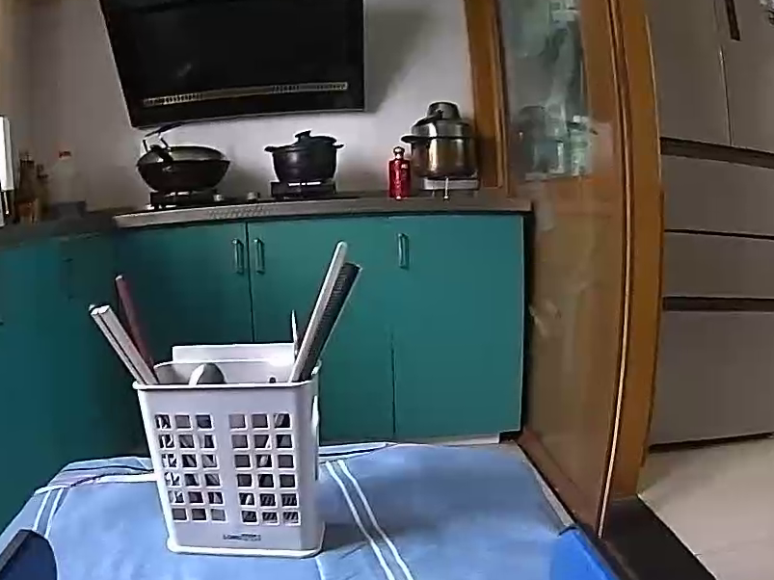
To reach the white perforated utensil holder located at (232, 450) from the image centre, should the gripper move away from or towards the image's left edge? -> Towards.
Which side of the frame should the arm head for if it wants to avoid the white perforated utensil holder located at (232, 450): left or right? -> Right.
